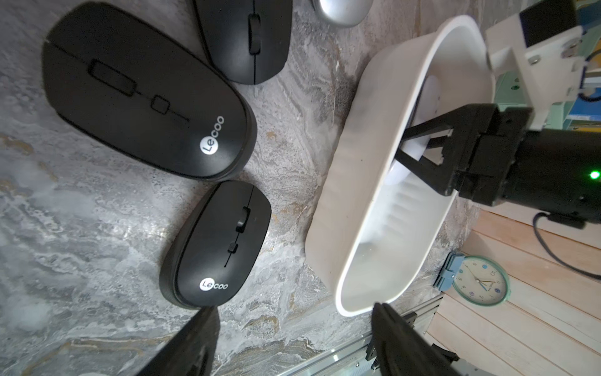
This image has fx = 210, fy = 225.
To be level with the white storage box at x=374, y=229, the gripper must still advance 176 millimeters.
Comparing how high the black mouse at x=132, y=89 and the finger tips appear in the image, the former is higher.
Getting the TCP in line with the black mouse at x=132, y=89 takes 72 millimeters to the left and 84 millimeters up.
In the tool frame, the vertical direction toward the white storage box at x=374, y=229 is down.
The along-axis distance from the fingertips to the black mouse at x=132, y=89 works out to 41 millimeters.
